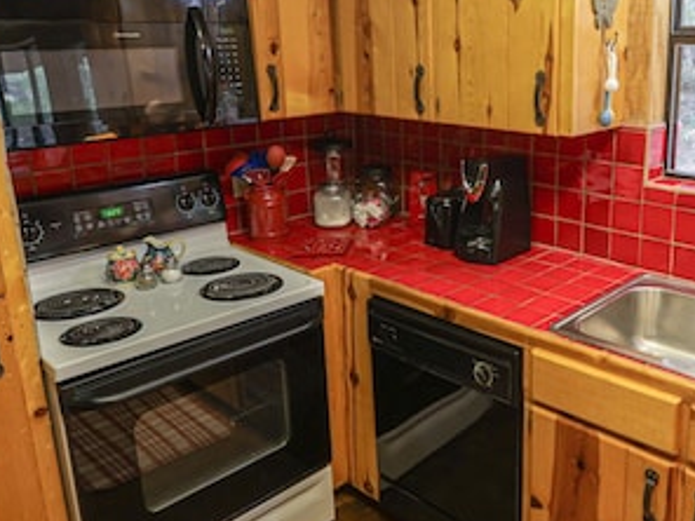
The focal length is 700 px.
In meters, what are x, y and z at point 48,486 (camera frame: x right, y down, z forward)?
(-0.67, 0.52, 1.87)

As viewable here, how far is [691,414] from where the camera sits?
140cm

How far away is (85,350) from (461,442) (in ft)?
3.21

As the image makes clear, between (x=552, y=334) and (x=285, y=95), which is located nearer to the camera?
(x=552, y=334)

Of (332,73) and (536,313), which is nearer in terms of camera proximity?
(536,313)

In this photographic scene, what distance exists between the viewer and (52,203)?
2.23 metres

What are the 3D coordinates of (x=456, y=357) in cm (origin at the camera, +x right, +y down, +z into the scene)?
(30, 26, 189)

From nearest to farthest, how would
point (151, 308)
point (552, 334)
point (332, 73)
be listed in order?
point (552, 334)
point (151, 308)
point (332, 73)

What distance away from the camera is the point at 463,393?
192 centimetres

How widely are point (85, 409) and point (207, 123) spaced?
861mm

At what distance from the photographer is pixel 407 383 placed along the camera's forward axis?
209cm

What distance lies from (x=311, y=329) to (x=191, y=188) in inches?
27.3

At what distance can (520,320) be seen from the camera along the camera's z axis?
5.76 ft

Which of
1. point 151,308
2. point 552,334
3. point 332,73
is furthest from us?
point 332,73

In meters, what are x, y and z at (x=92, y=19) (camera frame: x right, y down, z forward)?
(-0.63, -0.63, 1.95)

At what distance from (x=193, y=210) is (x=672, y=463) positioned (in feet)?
5.50

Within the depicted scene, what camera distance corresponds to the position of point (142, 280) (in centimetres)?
222

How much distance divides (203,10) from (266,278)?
31.2 inches

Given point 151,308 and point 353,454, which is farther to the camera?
point 353,454

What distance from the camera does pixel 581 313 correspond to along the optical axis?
1765 millimetres

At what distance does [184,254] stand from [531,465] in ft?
4.18

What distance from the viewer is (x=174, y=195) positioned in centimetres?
242

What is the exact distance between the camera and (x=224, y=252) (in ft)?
8.07
